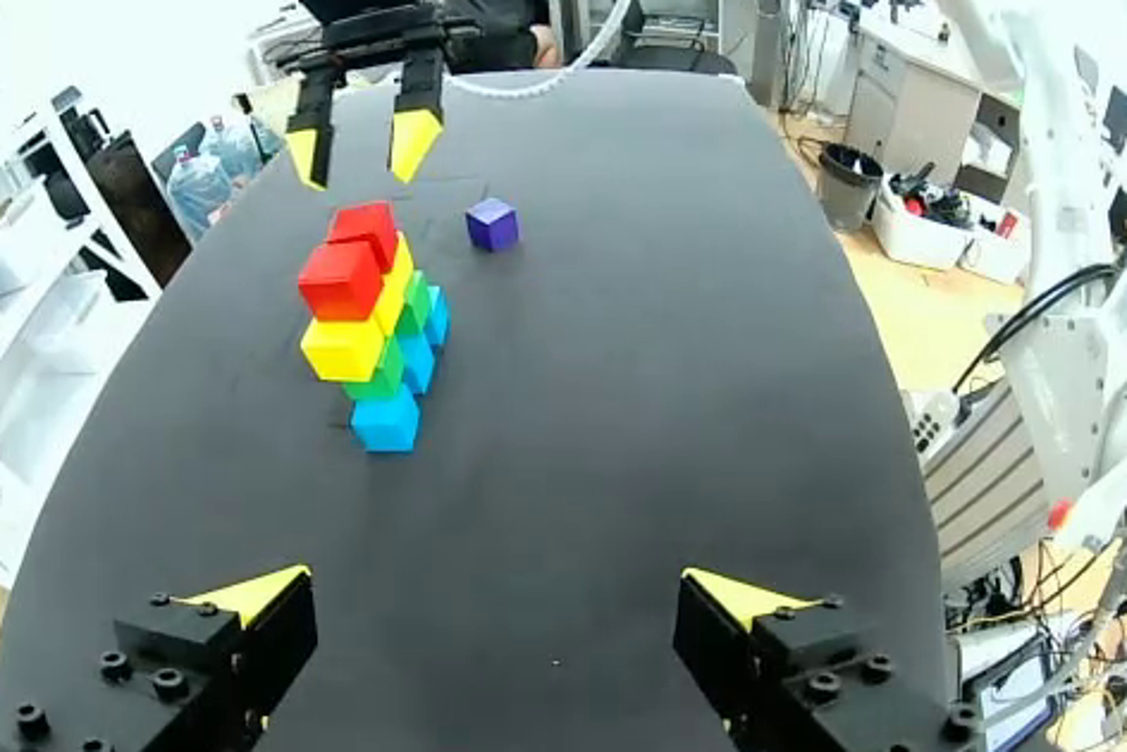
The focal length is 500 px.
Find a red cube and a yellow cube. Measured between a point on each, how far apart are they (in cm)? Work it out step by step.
Red cube: at (340, 275), depth ≈ 22.7 cm
Yellow cube: at (345, 352), depth ≈ 24.4 cm
Offset in the image plane ≈ 3.5 cm
Depth offset = 24.4 − 22.7 = 1.7 cm
Distance = √(offset in the image plane² + depth offset²) = √(3.5² + 1.7²) = 3.9 cm
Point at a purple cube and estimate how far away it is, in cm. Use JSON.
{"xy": [495, 220], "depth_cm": 38.7}
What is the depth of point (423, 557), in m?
0.261
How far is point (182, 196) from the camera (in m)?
1.703
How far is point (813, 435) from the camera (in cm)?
26.8
